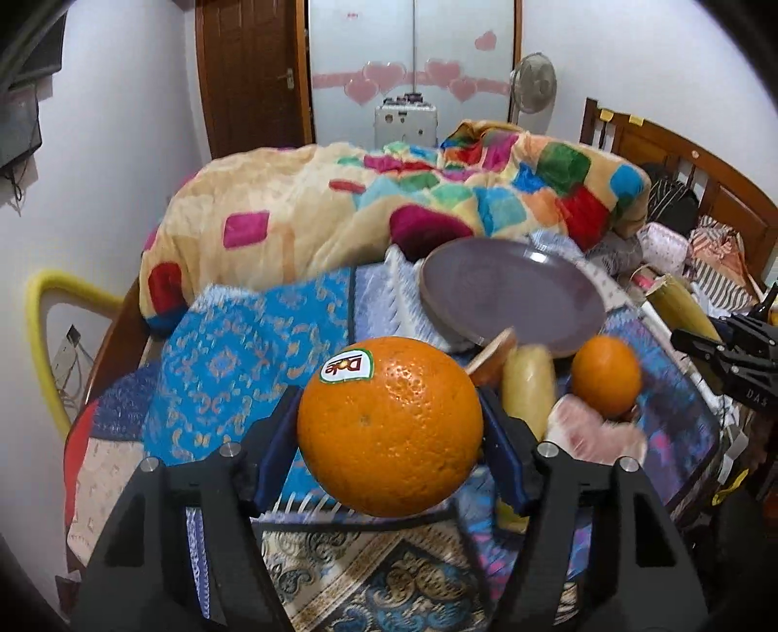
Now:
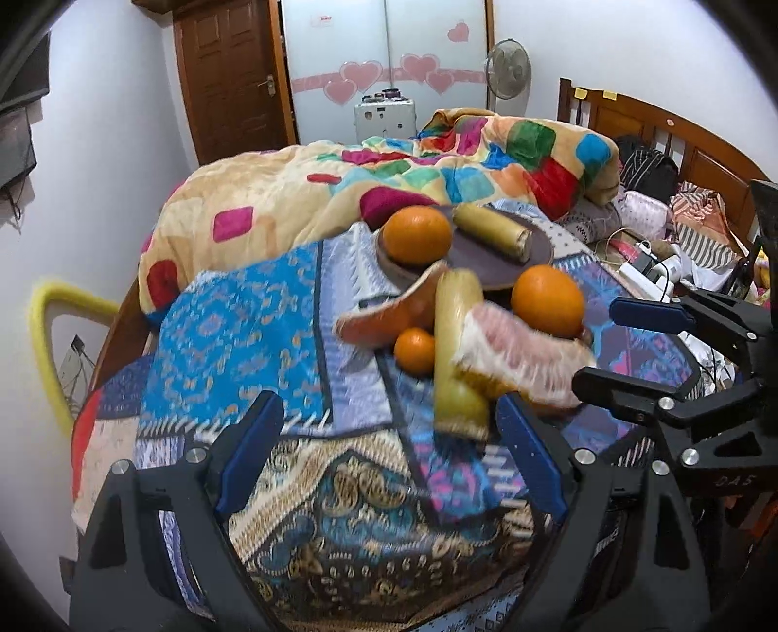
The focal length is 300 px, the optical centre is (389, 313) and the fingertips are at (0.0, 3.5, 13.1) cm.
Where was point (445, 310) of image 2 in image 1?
[518, 393]
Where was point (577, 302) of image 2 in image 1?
[636, 377]
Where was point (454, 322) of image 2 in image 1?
[529, 409]
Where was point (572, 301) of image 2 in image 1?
[633, 378]
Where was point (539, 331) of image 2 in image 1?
[607, 421]
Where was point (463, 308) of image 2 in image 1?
[540, 396]
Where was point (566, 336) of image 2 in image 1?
[624, 418]
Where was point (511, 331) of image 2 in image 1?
[591, 432]
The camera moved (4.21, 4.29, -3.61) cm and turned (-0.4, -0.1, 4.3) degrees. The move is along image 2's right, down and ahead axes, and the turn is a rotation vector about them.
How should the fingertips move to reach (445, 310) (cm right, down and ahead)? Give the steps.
Match in image 1: (518, 393)
Lens distortion: too large to triangulate
Depth by eye ~ 19.0 cm
Right of the camera = (x - centre x) * depth / focal length = (445 - 389) * 19.0 / 300 = 3.5 cm
Down from the camera = (y - centre y) * depth / focal length = (310 - 313) * 19.0 / 300 = -0.2 cm
Offset = (right, down, depth) - fingertips = (3.5, -0.2, 19.0) - (0.0, 3.5, 13.1) = (3.5, -3.7, 5.9) cm
If I closed now, would that point be between the fingertips? no
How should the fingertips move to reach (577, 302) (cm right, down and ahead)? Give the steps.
Match in image 1: (636, 377)
Lens distortion: too large to triangulate
Depth by eye ~ 19.5 cm
Right of the camera ~ 14.3 cm
Down from the camera ~ -0.9 cm
Offset = (right, down, depth) - fingertips = (14.3, -0.9, 19.5) - (0.0, 3.5, 13.1) = (14.3, -4.4, 6.4) cm
If I closed now, would that point be between the fingertips? no
